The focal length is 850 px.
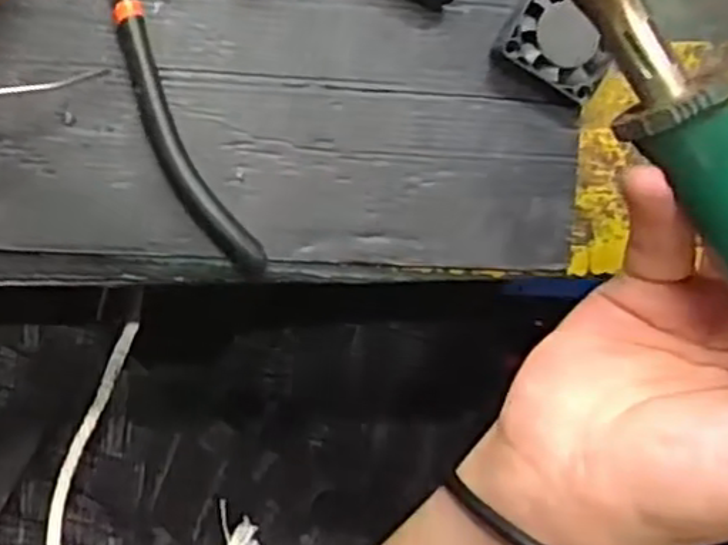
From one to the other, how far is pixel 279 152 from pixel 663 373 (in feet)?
0.473

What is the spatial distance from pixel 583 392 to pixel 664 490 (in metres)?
0.037

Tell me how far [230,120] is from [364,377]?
222 mm

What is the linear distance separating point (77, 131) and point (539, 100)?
0.172m

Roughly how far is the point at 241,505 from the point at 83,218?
21.4cm

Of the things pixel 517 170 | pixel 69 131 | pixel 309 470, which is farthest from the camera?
pixel 309 470

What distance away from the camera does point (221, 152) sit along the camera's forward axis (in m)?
0.303

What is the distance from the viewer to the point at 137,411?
0.452 m

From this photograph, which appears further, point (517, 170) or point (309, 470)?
point (309, 470)

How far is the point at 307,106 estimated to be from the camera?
0.310 meters

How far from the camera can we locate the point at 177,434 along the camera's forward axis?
0.454m

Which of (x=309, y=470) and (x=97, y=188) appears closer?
(x=97, y=188)

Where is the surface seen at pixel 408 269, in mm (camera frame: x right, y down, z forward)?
(15, -2, 327)

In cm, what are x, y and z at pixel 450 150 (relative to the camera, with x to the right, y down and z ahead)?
(3.1, -4.6, 32.2)

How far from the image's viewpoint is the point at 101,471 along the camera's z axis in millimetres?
436

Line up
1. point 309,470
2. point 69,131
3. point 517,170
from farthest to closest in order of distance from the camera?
point 309,470
point 517,170
point 69,131

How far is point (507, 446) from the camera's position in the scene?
0.296m

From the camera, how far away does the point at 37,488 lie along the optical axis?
16.04 inches

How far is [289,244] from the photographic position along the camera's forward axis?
0.314m

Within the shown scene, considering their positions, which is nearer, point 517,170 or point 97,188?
point 97,188

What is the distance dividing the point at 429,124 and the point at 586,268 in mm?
82

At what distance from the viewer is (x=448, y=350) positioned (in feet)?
1.609

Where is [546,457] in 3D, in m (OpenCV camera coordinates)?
(0.054, 0.056, 0.285)
